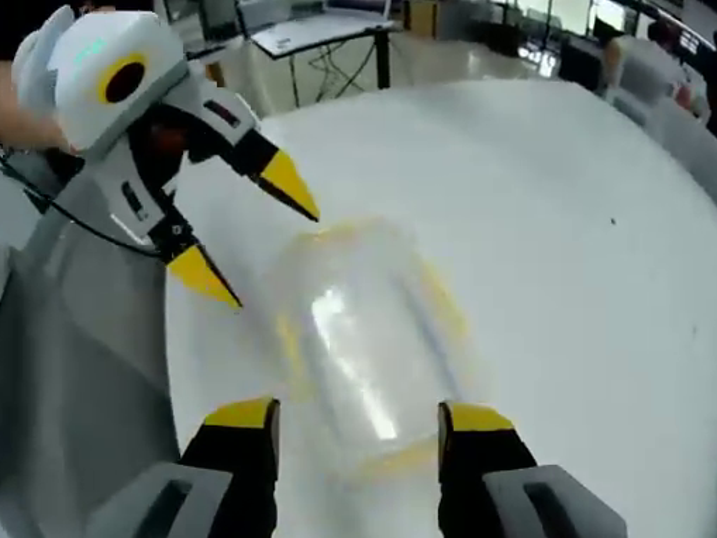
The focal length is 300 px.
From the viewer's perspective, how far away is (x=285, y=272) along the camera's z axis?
30.3cm

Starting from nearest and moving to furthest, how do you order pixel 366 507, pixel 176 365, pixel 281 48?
pixel 366 507 < pixel 176 365 < pixel 281 48

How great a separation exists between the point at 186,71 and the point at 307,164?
0.293 meters

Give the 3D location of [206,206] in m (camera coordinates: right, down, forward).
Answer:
(-0.218, -0.091, 0.383)

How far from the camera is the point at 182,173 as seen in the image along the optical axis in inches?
17.77

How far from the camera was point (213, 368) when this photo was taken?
0.246 metres

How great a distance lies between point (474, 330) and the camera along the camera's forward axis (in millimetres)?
250

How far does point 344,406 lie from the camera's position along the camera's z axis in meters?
0.222

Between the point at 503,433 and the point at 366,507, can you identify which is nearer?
the point at 503,433

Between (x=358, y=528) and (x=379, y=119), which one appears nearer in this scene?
(x=358, y=528)

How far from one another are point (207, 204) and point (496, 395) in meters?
0.422

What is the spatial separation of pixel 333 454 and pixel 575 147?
615mm

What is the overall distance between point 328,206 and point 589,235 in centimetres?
34.1

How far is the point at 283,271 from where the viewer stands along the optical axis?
0.304 meters

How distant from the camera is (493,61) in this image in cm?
299.4

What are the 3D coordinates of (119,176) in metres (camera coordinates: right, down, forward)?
(-0.132, -0.052, 0.120)

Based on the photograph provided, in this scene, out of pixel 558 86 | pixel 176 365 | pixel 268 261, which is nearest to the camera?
pixel 176 365

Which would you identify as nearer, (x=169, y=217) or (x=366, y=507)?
(x=169, y=217)

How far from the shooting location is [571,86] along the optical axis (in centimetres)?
65.2

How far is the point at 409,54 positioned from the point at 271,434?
414.5 centimetres

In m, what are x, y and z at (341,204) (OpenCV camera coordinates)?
(-0.020, -0.077, 0.354)

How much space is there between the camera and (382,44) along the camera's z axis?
2.137 feet

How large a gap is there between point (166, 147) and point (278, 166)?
0.266ft
